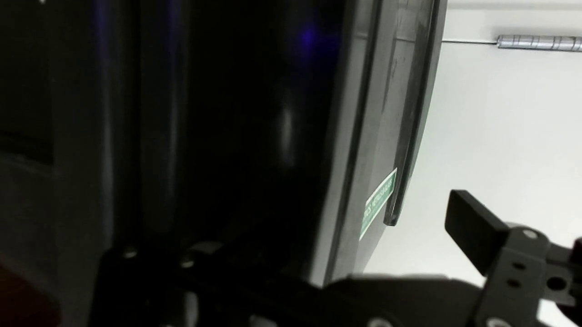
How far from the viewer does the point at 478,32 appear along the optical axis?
1.775 feet

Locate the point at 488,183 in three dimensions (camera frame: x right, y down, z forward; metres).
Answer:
(0.324, 0.030, 0.555)

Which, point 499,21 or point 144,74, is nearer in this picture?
point 144,74

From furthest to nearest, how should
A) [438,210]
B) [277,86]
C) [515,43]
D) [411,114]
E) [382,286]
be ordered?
[438,210] → [515,43] → [411,114] → [277,86] → [382,286]

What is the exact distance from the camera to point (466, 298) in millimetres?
87

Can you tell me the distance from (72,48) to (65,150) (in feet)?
0.108

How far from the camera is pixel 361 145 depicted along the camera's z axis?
123mm

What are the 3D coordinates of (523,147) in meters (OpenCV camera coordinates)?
(0.363, -0.028, 0.527)

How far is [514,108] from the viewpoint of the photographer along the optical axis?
1.730 feet

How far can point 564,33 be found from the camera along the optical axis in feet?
1.592

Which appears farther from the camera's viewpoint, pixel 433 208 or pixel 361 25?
pixel 433 208

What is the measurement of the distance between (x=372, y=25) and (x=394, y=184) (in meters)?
0.308

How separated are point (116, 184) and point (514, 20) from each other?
0.613 metres

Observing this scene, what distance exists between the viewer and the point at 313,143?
0.111 meters

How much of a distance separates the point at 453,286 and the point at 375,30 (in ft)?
0.269

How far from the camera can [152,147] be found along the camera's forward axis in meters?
0.107

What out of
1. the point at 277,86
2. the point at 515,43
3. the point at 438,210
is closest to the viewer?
the point at 277,86

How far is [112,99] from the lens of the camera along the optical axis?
0.101 meters

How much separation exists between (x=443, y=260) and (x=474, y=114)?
25.9 cm

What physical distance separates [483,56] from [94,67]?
591 mm

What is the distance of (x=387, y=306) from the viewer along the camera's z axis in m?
0.082

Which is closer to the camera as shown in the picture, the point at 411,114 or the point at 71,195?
the point at 71,195

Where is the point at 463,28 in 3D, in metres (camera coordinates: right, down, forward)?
(0.279, -0.225, 0.551)
